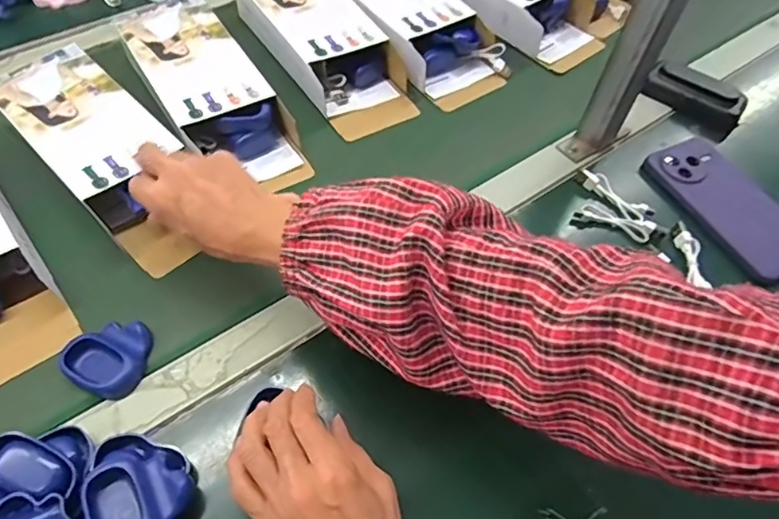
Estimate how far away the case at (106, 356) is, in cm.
42.3
